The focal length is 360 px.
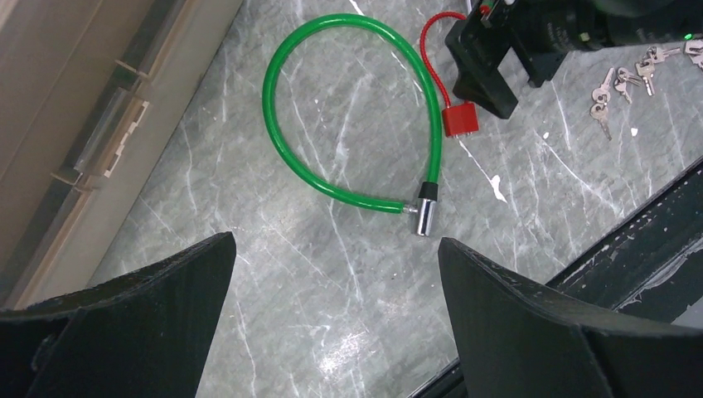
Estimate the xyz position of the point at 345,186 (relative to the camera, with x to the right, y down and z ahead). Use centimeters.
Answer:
(-0.6, -1.6, 39.6)

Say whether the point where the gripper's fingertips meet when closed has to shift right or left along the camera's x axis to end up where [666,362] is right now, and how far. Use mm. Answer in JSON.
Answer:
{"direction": "right", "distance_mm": 47}

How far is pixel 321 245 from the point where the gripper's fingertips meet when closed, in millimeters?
249

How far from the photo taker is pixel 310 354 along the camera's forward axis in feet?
1.29

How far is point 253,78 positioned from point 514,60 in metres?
0.29

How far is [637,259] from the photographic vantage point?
0.41 metres

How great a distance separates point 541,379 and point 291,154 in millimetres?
341

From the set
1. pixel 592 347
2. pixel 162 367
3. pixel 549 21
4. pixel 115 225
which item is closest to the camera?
pixel 592 347

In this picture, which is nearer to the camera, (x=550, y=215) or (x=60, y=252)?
(x=60, y=252)

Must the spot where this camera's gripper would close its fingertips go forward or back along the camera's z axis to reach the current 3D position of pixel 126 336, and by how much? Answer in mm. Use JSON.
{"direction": "back", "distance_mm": 71}

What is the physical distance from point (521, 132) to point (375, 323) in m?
0.27

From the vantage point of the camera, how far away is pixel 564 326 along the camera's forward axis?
0.06 m

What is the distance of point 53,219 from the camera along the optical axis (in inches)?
10.69

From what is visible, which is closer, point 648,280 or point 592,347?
point 592,347

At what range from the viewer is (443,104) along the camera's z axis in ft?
1.31

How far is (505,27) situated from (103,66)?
0.31 m

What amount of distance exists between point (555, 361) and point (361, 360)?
0.36 meters

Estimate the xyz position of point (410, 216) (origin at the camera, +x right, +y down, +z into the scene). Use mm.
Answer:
(67, 17, 400)

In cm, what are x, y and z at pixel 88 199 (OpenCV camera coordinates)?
(-20.6, -0.1, 27.8)

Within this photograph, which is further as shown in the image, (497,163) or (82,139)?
(497,163)

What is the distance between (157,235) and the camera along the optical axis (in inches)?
15.19

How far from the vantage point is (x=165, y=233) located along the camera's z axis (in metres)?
0.39

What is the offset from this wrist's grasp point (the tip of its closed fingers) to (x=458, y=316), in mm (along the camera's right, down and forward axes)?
(43, 22, -27)

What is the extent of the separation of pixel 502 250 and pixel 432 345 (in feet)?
0.44

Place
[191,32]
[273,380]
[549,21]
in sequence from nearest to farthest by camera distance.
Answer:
[549,21]
[191,32]
[273,380]

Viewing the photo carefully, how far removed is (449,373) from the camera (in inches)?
15.83

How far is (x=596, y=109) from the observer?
411mm
